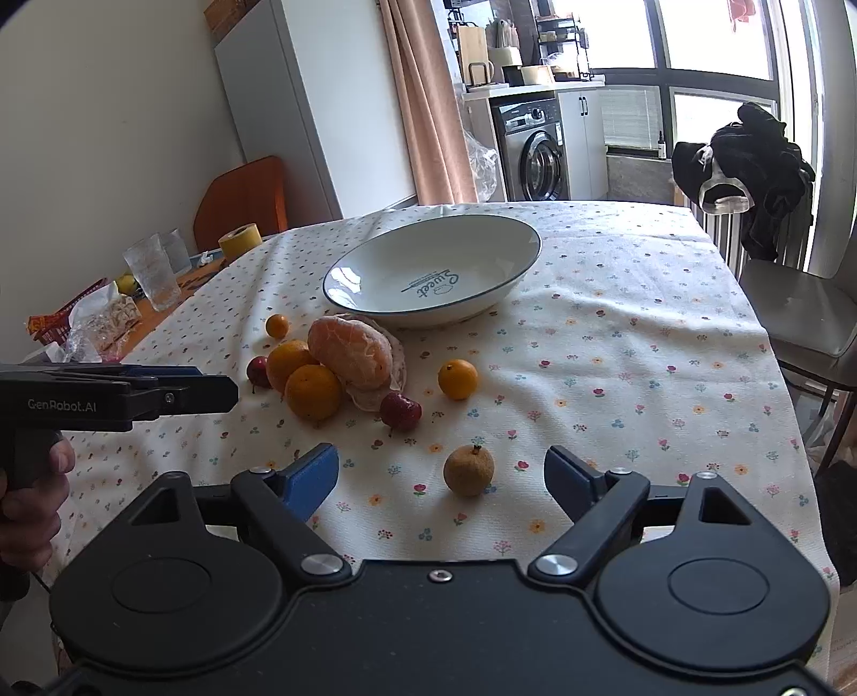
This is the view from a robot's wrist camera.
<question>Sweeping your eyes across this photo in one direction, from which side, left or right, should you start so that the brown fruit at [468, 469] is seen before the yellow tape roll?</question>
<answer>Right.</answer>
<question>Would denying that the yellow tape roll is to the right of the brown fruit at [468, 469] be a mistake?</question>
<answer>No.</answer>
<question>Which is nearer to bumping into the bottom border of the picture: the brown fruit at [468, 469] or the yellow tape roll?</question>
<answer>The brown fruit.</answer>
<question>Which direction should the yellow tape roll be pushed, toward the camera or away from the camera, so it ends up the same distance from the lens as the brown fruit at [468, 469]?</question>
<answer>Toward the camera.</answer>
